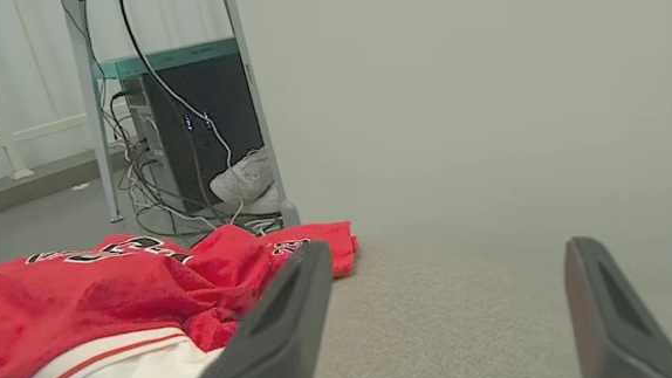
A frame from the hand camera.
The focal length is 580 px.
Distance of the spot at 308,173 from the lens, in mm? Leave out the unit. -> 1066
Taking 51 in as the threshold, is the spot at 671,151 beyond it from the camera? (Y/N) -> N.
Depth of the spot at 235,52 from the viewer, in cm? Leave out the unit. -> 187.1
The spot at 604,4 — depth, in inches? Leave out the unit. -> 22.9
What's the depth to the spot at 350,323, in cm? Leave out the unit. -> 41.8
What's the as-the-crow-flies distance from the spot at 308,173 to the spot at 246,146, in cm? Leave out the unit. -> 88.9
